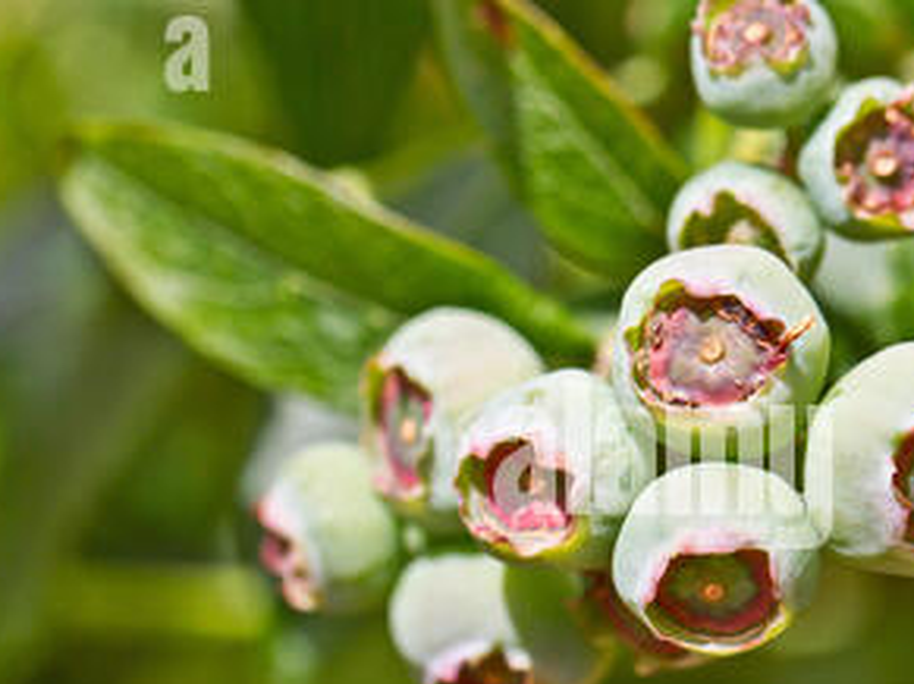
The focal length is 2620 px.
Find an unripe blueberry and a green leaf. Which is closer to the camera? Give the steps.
Unripe blueberry: pixel (909, 459), depth ≈ 12.4 cm
Green leaf: pixel (274, 255), depth ≈ 15.0 cm
Comparison: 12.4 < 15.0
Closer: unripe blueberry
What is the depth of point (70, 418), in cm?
17.5
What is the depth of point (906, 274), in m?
0.14
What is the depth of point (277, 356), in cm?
15.0
